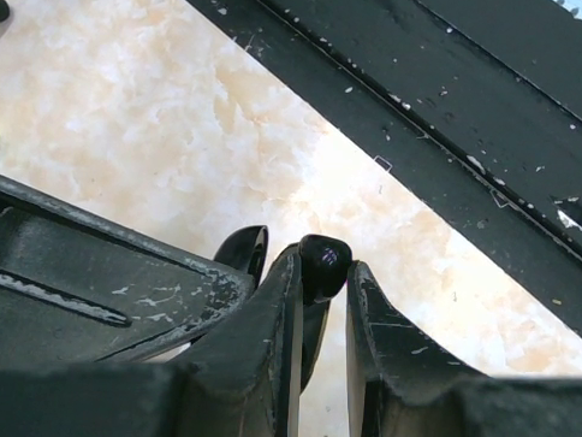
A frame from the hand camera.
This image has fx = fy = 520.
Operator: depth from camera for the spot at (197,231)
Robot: Maybe 14.0 in.
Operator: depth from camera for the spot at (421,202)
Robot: Maybe 12.8 in.
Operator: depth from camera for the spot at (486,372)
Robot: Maybe 2.9 in.
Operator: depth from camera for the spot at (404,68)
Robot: Maybe 13.4 in.
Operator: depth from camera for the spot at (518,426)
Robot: Maybe 1.4 in.
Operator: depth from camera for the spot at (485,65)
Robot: Maybe 12.9 in.
